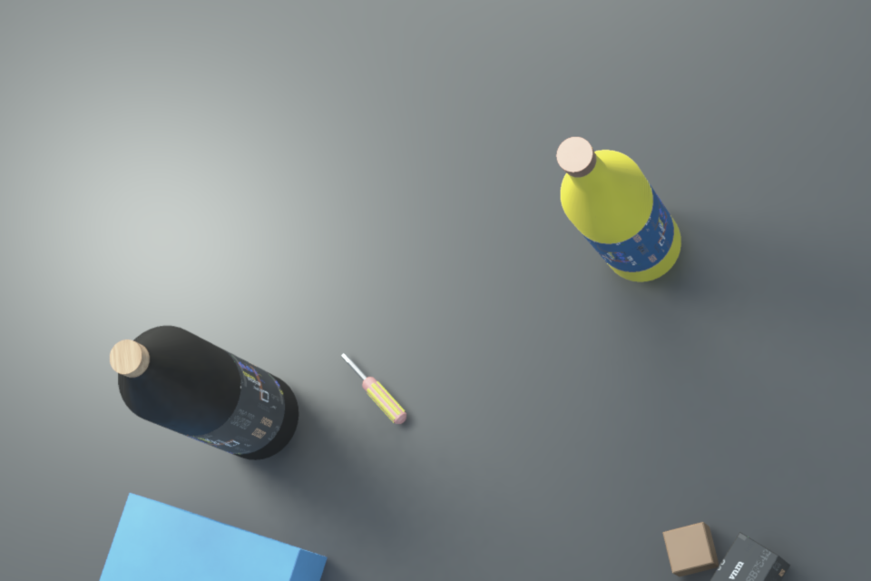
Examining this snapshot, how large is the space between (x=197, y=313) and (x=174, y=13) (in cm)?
33.2

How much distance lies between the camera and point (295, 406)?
6.559ft

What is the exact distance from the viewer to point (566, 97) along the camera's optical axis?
78.79 inches

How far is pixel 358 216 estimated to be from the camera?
2.036 m

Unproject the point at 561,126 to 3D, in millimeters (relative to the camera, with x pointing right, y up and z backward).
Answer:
(124, 162, -1996)

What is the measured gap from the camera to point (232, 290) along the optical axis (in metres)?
2.057

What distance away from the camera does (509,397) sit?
1.949 metres

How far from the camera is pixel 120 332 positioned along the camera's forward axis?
2082 millimetres

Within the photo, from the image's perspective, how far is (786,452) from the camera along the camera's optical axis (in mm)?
1862

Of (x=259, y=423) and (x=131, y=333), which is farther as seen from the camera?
(x=131, y=333)

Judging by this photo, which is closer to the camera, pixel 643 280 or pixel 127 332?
pixel 643 280

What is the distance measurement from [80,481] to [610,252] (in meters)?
0.611

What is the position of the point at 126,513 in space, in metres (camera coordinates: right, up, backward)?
(-0.298, -0.215, -1.949)

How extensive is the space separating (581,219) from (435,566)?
0.391 m

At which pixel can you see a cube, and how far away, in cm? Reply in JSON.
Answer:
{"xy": [690, 549], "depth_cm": 182.8}

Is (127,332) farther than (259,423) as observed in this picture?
Yes

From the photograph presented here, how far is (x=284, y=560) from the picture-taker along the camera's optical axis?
1.893 m

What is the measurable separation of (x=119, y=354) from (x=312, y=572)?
33.6cm
